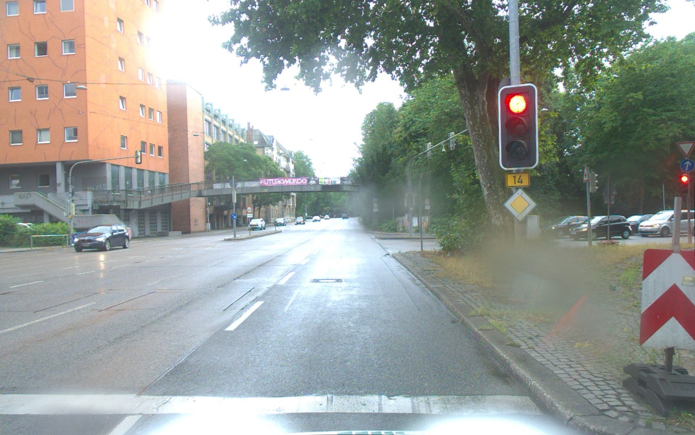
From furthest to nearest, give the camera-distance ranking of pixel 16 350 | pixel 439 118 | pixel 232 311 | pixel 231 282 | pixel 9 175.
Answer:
pixel 9 175 → pixel 439 118 → pixel 231 282 → pixel 232 311 → pixel 16 350

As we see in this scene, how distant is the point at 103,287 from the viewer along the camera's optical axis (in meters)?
13.6

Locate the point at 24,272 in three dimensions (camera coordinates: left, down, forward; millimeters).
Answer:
(10618, 1809, 18907)

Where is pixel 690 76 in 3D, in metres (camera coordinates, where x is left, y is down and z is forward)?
(-33.44, -12.97, 58.02)

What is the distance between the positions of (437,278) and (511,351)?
7.19 meters

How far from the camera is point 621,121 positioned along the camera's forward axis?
59.4 m

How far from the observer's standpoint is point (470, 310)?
9075 millimetres

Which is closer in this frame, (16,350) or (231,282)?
(16,350)

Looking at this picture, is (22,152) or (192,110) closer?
(22,152)

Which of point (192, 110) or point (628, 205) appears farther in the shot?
point (192, 110)

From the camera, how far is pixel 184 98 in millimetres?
77720

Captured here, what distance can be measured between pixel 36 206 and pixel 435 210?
37463 mm

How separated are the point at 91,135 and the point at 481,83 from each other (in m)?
44.5

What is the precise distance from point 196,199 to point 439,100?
40.3 meters

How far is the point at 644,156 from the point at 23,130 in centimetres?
5860

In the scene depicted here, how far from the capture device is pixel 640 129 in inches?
2166

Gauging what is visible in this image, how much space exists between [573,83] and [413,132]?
131 feet

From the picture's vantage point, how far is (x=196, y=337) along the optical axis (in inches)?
300

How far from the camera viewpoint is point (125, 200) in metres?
60.2

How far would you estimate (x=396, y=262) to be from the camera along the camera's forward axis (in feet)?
64.3

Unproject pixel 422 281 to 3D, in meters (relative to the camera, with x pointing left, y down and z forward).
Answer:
(-1.64, 1.53, 13.85)

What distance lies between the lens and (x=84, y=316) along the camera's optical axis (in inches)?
374

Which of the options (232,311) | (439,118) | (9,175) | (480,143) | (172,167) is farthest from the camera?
(172,167)
